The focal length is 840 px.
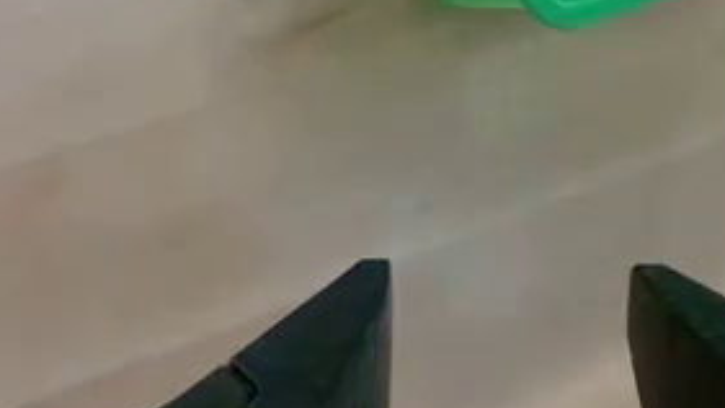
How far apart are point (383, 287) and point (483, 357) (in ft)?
0.325

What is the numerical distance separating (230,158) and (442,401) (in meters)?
0.070

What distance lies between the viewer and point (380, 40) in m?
0.183

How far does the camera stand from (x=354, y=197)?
181 millimetres

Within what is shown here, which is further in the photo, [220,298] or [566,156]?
[566,156]

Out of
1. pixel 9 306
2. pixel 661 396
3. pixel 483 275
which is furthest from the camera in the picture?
pixel 483 275

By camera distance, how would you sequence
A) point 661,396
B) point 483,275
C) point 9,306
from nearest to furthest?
point 661,396 < point 9,306 < point 483,275

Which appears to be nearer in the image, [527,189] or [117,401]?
[117,401]

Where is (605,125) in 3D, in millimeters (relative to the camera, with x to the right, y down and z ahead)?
(60, -19, 200)

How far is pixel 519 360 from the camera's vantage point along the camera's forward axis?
7.56 inches

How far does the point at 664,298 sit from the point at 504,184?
0.331 feet

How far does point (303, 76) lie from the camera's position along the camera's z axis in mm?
178

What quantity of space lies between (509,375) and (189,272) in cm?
7.6

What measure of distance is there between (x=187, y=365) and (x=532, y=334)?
0.078 meters

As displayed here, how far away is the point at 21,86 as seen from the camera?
16.2cm

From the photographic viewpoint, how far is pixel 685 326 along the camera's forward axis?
0.085m

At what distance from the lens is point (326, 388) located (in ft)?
0.237

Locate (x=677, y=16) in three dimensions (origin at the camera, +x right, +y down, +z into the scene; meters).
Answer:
(0.081, -0.048, 0.206)

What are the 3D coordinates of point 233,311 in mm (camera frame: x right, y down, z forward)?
(-26, 21, 173)

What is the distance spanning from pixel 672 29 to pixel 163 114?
126 millimetres

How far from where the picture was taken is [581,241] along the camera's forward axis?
0.197 m

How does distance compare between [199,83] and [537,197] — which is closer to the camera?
[199,83]

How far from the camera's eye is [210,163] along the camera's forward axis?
17.2 cm
